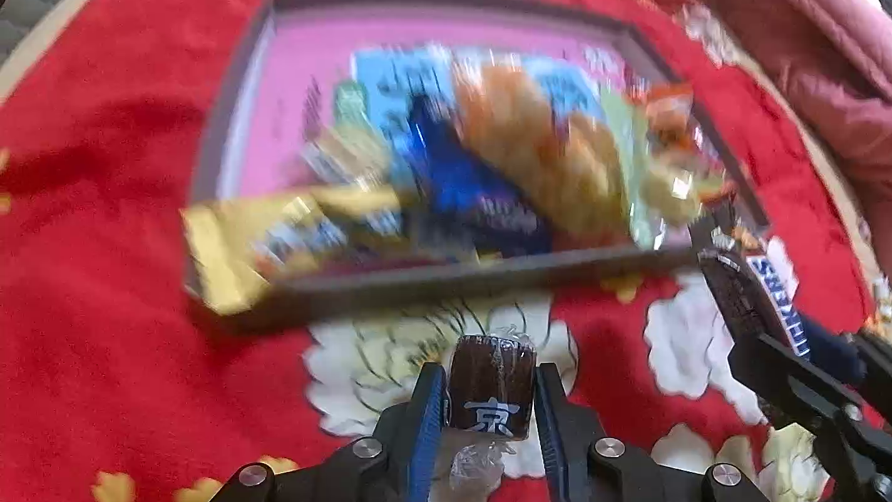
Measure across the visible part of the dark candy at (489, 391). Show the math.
Actual span ≈ 2.8 cm
Edge pixels: (484, 432), (496, 337)
Apparent span = √((496 − 484)² + (432 − 337)²) = 96 px
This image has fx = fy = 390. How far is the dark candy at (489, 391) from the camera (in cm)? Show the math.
Distance = focal length × actual span / apparent span = 390 × 2.8 / 96 = 11.4 cm
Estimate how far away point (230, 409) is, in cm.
10.7
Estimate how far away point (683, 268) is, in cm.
20.0
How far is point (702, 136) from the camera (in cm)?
24.1
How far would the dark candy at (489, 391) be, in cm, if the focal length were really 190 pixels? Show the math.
Distance = focal length × actual span / apparent span = 190 × 2.8 / 96 = 5.5 cm
